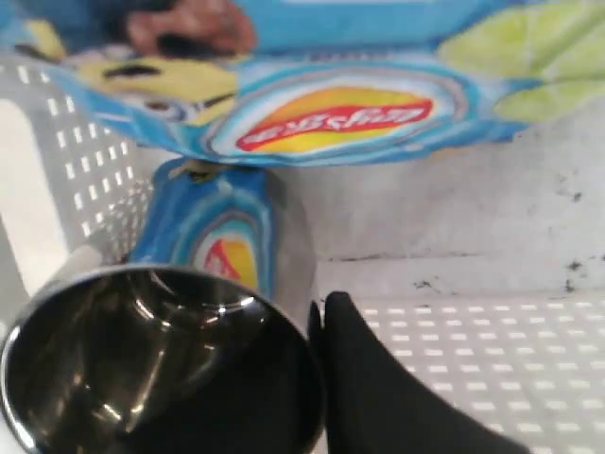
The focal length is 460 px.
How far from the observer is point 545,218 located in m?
0.17

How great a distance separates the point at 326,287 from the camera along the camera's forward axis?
191 mm

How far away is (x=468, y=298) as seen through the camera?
185 mm

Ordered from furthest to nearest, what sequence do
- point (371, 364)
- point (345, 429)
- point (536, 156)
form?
point (536, 156), point (371, 364), point (345, 429)

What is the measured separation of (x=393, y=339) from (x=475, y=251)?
0.162ft

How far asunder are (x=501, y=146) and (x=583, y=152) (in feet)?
0.09

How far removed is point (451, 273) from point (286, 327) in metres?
0.11

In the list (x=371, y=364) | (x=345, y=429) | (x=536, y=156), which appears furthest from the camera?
(x=536, y=156)

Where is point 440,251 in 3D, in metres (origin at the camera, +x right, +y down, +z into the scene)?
(0.053, 0.016, 0.180)

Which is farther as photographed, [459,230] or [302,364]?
[459,230]

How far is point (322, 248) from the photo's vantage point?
0.608ft

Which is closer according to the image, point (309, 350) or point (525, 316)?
point (309, 350)

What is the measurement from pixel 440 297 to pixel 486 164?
5.6 centimetres

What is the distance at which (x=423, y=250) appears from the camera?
181 mm

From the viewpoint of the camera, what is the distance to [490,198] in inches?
6.69

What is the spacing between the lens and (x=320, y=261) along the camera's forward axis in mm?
187

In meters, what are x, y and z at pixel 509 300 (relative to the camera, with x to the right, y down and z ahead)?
(0.081, 0.035, 0.183)

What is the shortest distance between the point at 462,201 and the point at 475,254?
2.2 centimetres

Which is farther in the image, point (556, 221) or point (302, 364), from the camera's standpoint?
point (556, 221)

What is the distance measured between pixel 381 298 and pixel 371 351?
10.7 cm

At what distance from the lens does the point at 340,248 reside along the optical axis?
0.18 m

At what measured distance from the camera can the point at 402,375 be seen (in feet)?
0.26

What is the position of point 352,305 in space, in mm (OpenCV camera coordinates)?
(11, 22, 105)
